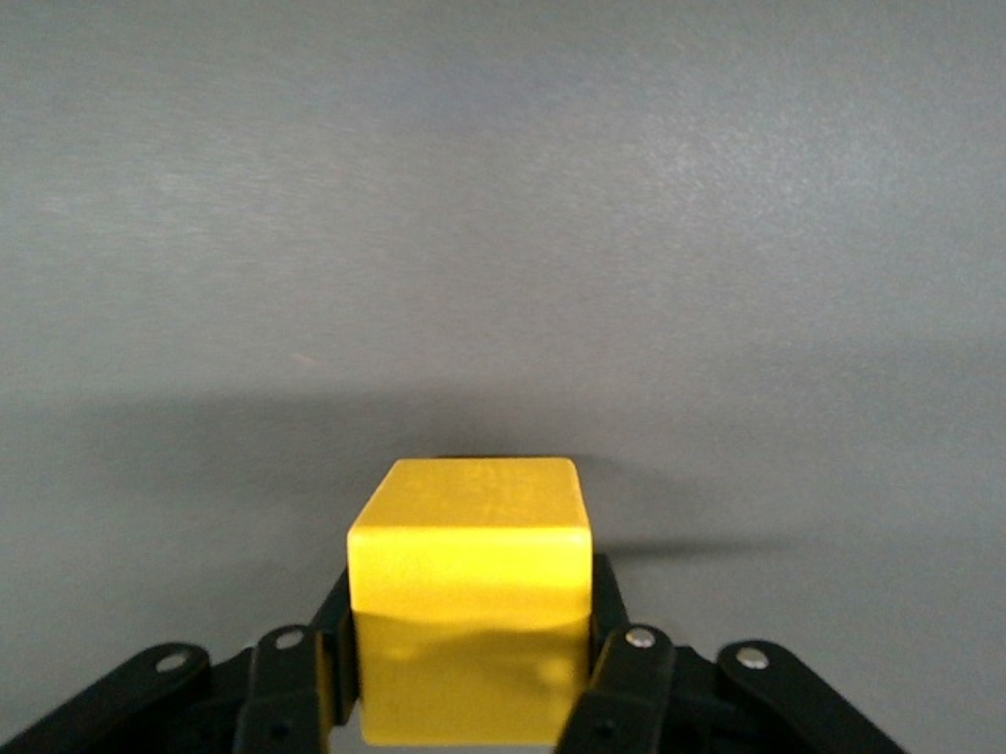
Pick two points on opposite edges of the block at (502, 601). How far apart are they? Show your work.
Real span ≈ 4.7 cm
Endpoints: (349, 601), (593, 601)
Apparent span = 593 − 349 = 244 px
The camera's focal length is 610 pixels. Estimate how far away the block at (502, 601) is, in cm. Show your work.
Depth = focal length × real span / apparent span = 610 × 4.7 / 244 = 11.8 cm
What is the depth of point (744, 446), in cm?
18.1
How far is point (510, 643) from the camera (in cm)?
11.7
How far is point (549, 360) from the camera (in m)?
0.178
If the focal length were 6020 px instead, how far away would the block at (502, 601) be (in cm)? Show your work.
Depth = focal length × real span / apparent span = 6020 × 4.7 / 244 = 116.0 cm
